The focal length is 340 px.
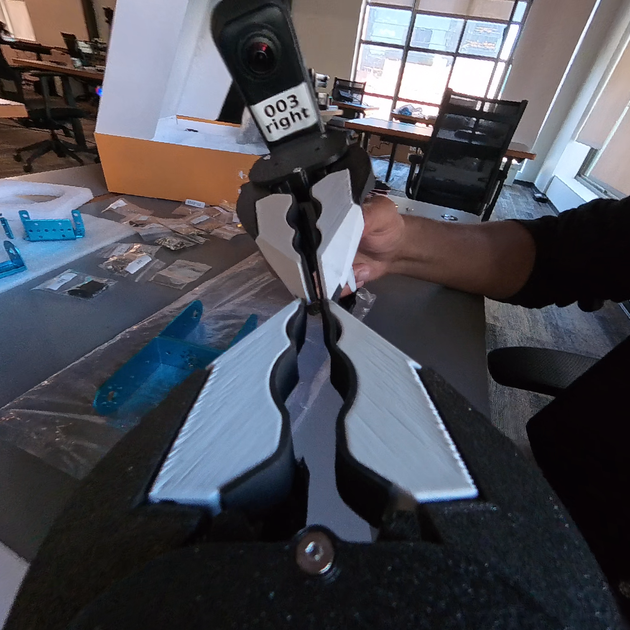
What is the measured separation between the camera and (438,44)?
5.16 meters

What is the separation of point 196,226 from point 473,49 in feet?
20.78

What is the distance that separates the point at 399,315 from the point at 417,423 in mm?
300

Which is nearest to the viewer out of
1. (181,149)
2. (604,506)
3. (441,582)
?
(441,582)

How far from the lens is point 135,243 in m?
0.42

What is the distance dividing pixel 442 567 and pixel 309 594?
2.0 cm

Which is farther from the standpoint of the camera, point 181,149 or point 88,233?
point 181,149

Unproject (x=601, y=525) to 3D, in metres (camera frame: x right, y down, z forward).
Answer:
(0.251, 0.186, 0.280)

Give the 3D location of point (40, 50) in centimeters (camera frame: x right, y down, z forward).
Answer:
(-389.4, -370.9, 508.8)

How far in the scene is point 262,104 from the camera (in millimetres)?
230

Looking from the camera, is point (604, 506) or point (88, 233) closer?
point (604, 506)

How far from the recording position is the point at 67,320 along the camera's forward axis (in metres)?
0.29

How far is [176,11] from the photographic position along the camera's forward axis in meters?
0.44

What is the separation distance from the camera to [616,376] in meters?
0.31

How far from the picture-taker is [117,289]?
1.119ft

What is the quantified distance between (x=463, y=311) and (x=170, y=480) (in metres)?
0.39

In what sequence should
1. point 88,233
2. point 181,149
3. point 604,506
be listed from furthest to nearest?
point 181,149 > point 88,233 > point 604,506

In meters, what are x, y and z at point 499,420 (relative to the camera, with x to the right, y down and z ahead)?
(0.699, 0.407, 1.241)

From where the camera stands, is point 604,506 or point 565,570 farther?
point 604,506

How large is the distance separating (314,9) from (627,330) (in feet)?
19.57

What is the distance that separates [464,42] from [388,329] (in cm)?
643.7

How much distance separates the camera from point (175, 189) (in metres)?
0.56

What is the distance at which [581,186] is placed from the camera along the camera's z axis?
3814 mm
